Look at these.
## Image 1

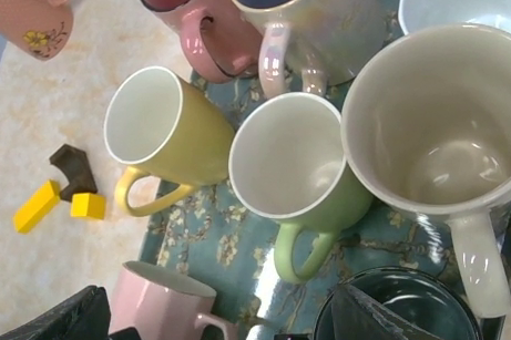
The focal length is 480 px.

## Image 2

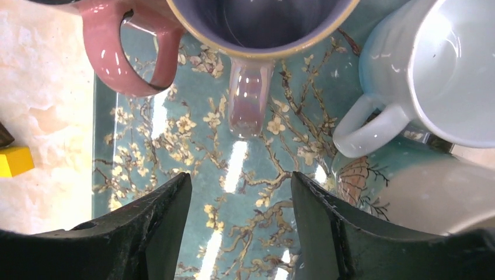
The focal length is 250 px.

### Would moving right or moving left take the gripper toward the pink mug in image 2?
left

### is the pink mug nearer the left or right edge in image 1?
left

